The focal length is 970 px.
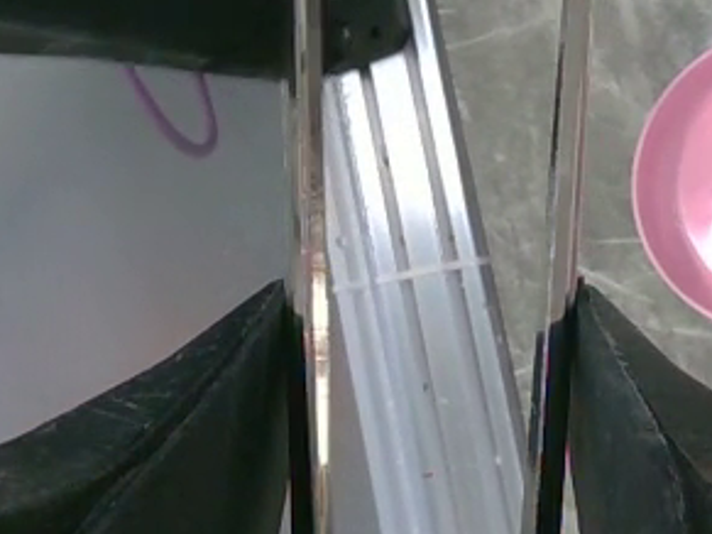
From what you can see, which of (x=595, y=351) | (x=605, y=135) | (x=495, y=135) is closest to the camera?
(x=595, y=351)

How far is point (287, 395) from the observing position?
13.5 cm

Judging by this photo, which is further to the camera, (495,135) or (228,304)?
(228,304)

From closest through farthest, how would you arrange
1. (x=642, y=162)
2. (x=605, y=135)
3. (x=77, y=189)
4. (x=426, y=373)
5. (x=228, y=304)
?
(x=642, y=162) → (x=605, y=135) → (x=426, y=373) → (x=228, y=304) → (x=77, y=189)

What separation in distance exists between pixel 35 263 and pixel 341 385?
0.928 feet

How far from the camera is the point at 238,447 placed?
10.9 centimetres

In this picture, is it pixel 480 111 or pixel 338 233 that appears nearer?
pixel 480 111

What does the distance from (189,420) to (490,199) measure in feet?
1.170

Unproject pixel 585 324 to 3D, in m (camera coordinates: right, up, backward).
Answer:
(0.029, -0.007, -0.121)

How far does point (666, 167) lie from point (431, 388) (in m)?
0.167

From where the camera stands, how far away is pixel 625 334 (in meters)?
0.116

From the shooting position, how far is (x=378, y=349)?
1.610ft

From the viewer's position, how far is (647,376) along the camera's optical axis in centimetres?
10.0

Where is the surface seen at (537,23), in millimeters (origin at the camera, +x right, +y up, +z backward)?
(80, 108, -414)

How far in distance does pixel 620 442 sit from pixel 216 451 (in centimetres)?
4.0

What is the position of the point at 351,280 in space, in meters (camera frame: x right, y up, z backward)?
(-0.002, -0.006, -0.497)

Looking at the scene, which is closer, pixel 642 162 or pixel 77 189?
pixel 642 162

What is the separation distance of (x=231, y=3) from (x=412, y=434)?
0.357 meters

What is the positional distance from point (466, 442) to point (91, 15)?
0.353m

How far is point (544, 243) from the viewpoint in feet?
1.390

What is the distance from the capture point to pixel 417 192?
0.465 metres

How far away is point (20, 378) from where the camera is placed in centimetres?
70.9

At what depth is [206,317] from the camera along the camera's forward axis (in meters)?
0.574
